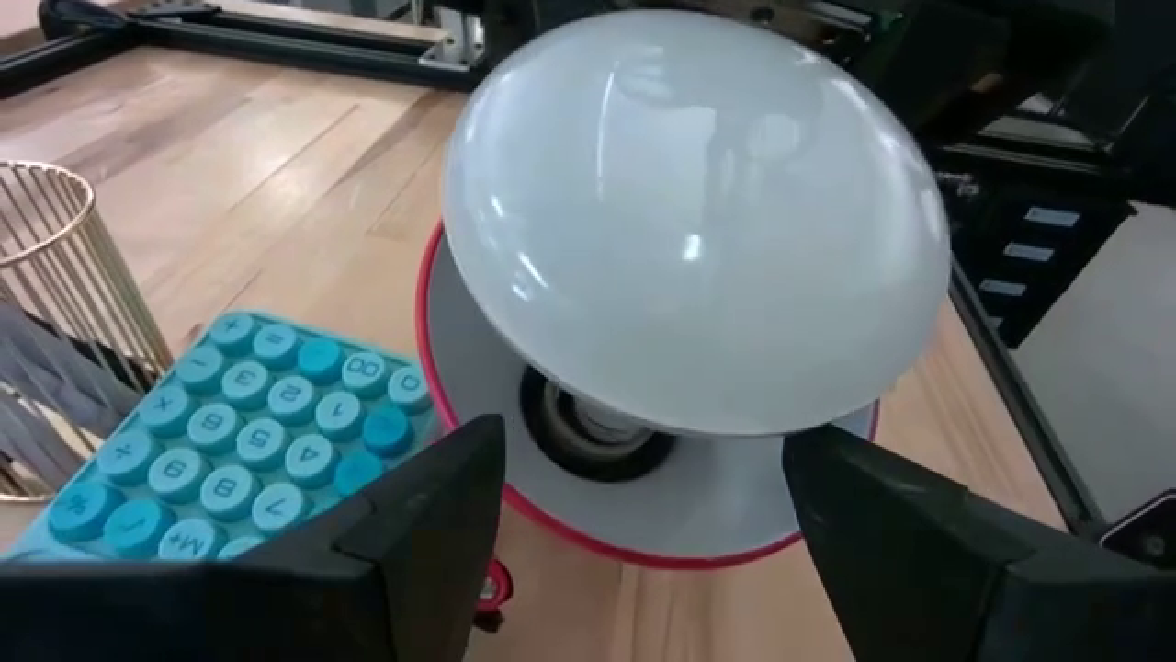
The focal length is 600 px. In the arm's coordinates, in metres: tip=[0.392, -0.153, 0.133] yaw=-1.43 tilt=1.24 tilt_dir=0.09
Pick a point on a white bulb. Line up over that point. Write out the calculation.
White bulb: at (695, 228)
Spot straight below the gripper: (648, 440)
Gap right in the picture ≈ 0.001 m
Gap up in the picture ≈ 0.012 m
Picture right, in the arm's axes = (cos(yaw), sin(yaw)) = (cos(-1.43), sin(-1.43)) = (0.140, -0.990)
Picture up, in the arm's axes = (-sin(yaw), cos(yaw)) = (0.990, 0.140)
Move = gap right × picture right + gap up × picture up = 0.001 × (0.140, -0.990) + 0.012 × (0.990, 0.140) = (0.012, 0.001) m
Goal = tip + move = (0.392, -0.153) + (0.012, 0.001) = (0.404, -0.152) m
Distance to move = √(0.012² + 0.001²) = 0.012 m
Lined up before the move (within 0.02 m)? 0.012 < 0.02, so yes
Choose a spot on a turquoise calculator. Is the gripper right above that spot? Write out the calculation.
Turquoise calculator: at (287, 410)
Spot straight below the gripper: (648, 440)
Gap right in the picture ≈ -0.114 m
Gap up in the picture ≈ 0.083 m
Picture right, in the arm's axes = (cos(yaw), sin(yaw)) = (cos(-1.43), sin(-1.43)) = (0.140, -0.990)
Picture up, in the arm's axes = (-sin(yaw), cos(yaw)) = (0.990, 0.140)
Move = gap right × picture right + gap up × picture up = -0.114 × (0.140, -0.990) + 0.083 × (0.990, 0.140) = (0.066, 0.124) m
Goal = tip + move = (0.392, -0.153) + (0.066, 0.124) = (0.458, -0.029) m
Distance to move = √(0.066² + 0.124²) = 0.140 m
Lined up (within 0.02 m)? 0.140 ≥ 0.02, so no
